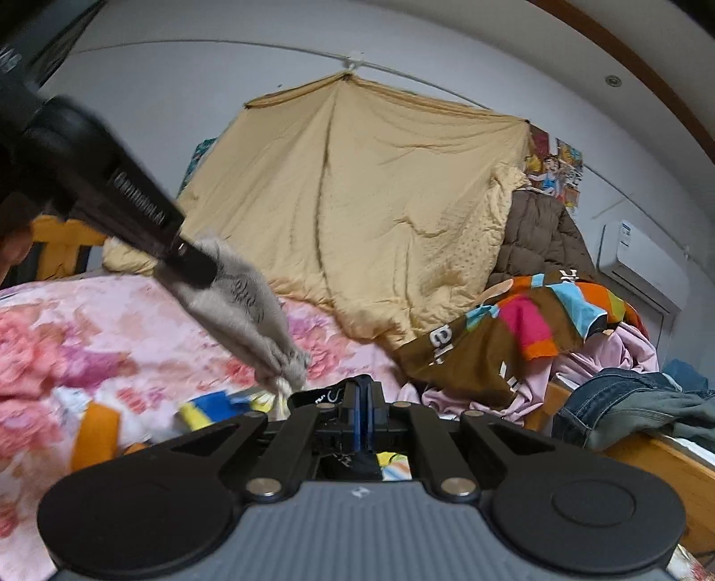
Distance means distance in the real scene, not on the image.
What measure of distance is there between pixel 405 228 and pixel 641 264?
1292mm

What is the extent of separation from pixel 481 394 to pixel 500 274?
0.406 m

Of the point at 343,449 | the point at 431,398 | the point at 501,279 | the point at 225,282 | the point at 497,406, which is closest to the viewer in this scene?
the point at 343,449

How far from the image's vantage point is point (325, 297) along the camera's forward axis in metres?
0.906

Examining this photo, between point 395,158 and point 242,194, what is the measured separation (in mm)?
609

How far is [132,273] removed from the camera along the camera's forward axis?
2.374ft

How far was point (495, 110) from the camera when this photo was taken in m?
1.317

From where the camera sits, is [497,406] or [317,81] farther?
[317,81]

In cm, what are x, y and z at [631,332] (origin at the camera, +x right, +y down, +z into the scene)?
(65.5, 5.6, 60.8)

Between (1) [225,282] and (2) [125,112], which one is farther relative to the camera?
(2) [125,112]

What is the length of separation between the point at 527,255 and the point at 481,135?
0.760 metres

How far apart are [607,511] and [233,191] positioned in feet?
4.255

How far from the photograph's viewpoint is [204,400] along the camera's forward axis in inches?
16.77

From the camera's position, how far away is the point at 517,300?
0.673m

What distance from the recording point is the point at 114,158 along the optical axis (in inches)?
3.08

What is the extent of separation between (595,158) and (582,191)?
27.0 centimetres

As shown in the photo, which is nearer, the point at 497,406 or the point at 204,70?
the point at 497,406

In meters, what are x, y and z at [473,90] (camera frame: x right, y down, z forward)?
(0.543, -1.070, 1.298)

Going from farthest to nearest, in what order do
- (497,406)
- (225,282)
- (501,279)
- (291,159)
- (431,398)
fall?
(291,159), (501,279), (431,398), (497,406), (225,282)

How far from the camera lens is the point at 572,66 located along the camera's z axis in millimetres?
1176

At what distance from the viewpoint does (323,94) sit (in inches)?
48.12

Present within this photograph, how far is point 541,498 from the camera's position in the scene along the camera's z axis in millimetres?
46

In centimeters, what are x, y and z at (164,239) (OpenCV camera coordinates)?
(-8.1, -2.9, 11.7)
